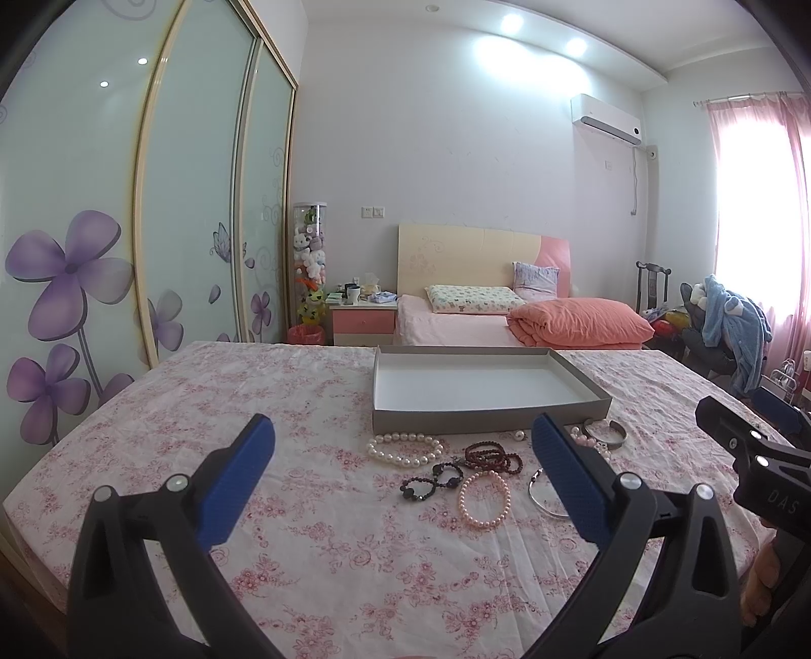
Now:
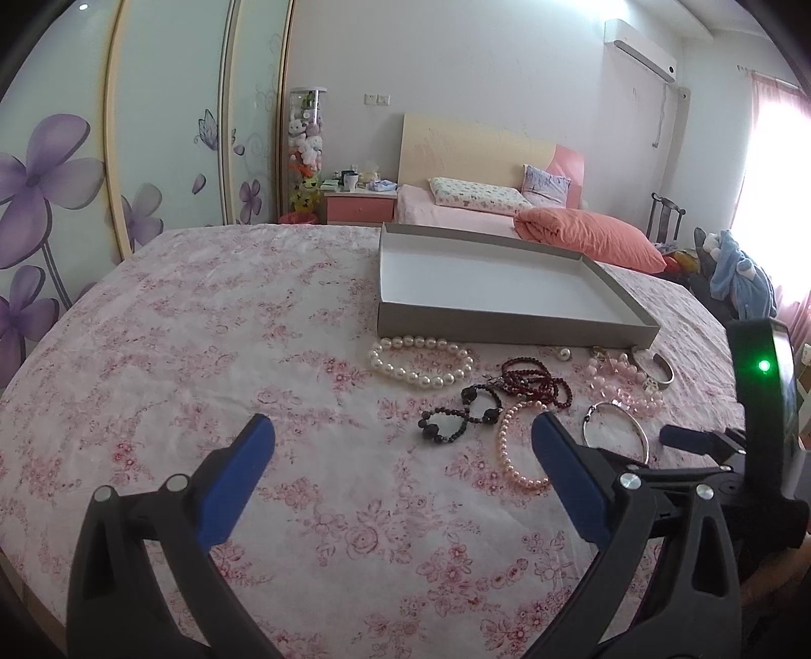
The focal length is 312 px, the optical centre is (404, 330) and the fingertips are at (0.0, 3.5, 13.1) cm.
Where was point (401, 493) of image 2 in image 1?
[387, 531]
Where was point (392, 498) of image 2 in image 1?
[381, 533]
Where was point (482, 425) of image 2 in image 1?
[447, 488]
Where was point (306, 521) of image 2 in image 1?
[323, 547]
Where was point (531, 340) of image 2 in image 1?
[493, 428]
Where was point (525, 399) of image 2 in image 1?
[482, 470]
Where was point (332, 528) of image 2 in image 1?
[340, 551]
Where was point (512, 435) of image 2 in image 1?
[469, 494]
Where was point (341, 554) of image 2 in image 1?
[346, 566]
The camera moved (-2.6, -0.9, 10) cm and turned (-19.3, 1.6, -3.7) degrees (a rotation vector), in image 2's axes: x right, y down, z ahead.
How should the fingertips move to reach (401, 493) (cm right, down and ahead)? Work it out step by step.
In image 1: (387, 531)
Lens distortion: too large to triangulate
Estimated depth ≈ 15.4 cm
Right of the camera ≈ -0.2 cm
Down from the camera ≈ 8.9 cm
From the fingertips = (right, down, depth) - fingertips = (-0.2, 8.9, 15.4) - (0.0, 3.5, 13.1) = (-0.2, 5.4, 2.3) cm
Between the fingers? no
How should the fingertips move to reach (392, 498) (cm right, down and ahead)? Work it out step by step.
In image 1: (381, 533)
Lens distortion: too large to triangulate
Estimated depth ≈ 15.1 cm
Right of the camera ≈ -0.6 cm
Down from the camera ≈ 9.0 cm
From the fingertips = (right, down, depth) - fingertips = (-0.6, 9.0, 15.1) - (0.0, 3.5, 13.1) = (-0.6, 5.5, 2.0) cm
Between the fingers? no
